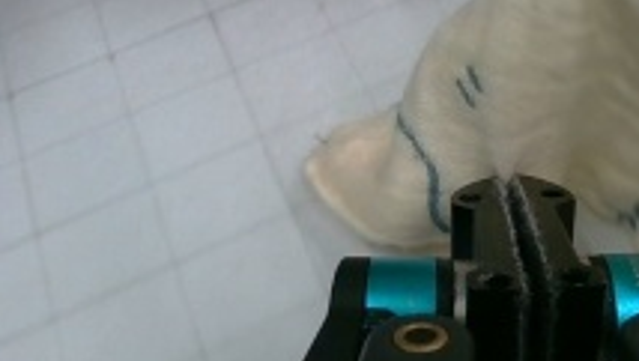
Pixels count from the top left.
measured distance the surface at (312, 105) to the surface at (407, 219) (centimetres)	3.6
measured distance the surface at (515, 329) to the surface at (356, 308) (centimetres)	2.0
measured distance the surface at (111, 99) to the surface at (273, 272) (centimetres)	6.0
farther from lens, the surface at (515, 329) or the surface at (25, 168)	surface at (25, 168)
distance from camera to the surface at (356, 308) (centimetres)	8.0
